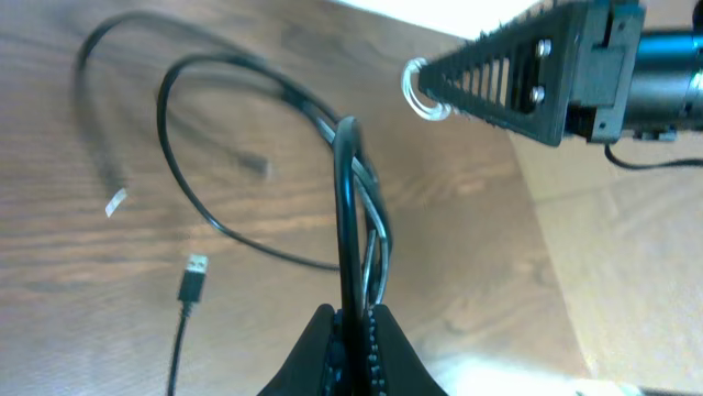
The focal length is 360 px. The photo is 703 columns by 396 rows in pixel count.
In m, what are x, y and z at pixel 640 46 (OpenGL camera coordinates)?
(0.149, 0.079, -0.183)

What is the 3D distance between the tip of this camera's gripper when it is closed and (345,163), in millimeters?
44

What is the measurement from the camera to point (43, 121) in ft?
0.984

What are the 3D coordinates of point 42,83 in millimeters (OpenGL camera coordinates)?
(-270, 100, -306)

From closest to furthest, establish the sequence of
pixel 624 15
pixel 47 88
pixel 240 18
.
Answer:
pixel 624 15 → pixel 47 88 → pixel 240 18

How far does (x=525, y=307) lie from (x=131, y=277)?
66.6 centimetres

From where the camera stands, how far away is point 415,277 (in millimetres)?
525

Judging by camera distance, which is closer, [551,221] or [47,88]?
[47,88]

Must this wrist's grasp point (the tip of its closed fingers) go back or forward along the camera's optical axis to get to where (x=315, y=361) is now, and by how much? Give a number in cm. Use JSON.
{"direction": "back", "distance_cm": 3.1}

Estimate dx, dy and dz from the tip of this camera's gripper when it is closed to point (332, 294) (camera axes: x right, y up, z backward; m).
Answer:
(-0.025, -0.082, -0.335)

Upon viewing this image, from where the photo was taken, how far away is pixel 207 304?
1.125 feet

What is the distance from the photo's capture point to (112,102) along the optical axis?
336mm

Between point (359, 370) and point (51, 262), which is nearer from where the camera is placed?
point (359, 370)

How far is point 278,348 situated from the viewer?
0.374m

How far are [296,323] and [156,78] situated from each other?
0.299 m

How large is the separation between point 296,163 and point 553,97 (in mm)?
326

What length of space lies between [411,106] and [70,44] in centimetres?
47.0

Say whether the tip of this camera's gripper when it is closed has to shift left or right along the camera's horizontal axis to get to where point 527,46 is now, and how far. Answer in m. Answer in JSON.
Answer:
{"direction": "right", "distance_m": 0.086}

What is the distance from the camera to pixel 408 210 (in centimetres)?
55.2

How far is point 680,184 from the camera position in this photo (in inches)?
24.36

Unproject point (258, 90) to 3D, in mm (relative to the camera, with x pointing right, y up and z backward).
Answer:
(-118, 133, -440)

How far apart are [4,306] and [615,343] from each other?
0.955m

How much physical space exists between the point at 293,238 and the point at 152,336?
0.555 feet

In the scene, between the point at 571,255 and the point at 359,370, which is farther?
the point at 571,255

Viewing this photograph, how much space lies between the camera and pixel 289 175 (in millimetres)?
437

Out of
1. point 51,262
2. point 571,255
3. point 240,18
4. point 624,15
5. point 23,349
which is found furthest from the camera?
point 571,255

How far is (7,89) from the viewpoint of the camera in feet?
0.954
